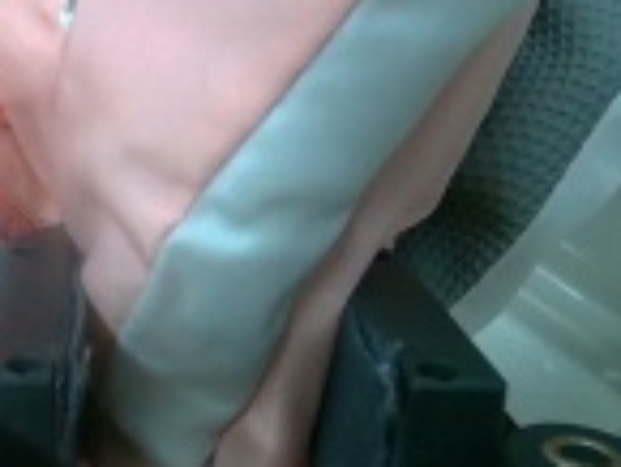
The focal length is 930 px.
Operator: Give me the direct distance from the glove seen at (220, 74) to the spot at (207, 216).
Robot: 0.011 m
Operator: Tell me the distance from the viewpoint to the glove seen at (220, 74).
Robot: 0.075 m
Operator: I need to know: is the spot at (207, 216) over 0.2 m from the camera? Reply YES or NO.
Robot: NO
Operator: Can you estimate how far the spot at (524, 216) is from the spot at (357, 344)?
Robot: 0.045 m
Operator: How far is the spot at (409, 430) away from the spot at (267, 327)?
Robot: 0.016 m
